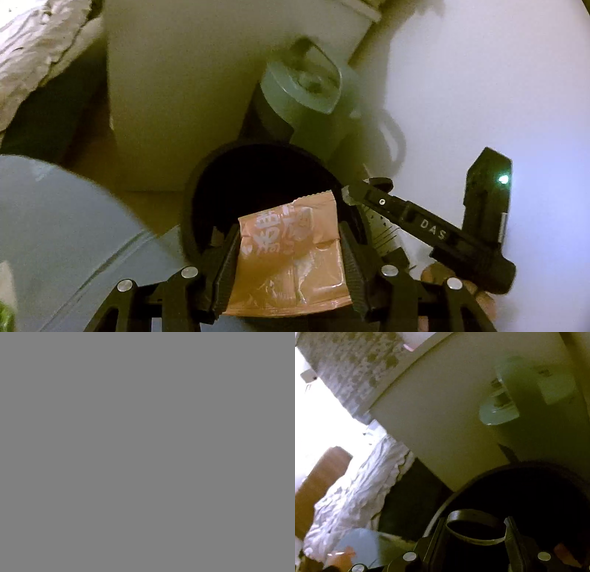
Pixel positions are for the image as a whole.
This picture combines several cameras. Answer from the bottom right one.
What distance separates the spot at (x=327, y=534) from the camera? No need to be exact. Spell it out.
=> one thousand two hundred seventy-eight millimetres
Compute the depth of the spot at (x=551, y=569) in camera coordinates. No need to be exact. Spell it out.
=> fifty-two millimetres
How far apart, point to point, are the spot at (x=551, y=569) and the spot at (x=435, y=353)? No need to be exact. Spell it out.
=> four hundred forty-seven millimetres
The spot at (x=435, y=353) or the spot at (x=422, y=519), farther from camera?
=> the spot at (x=422, y=519)
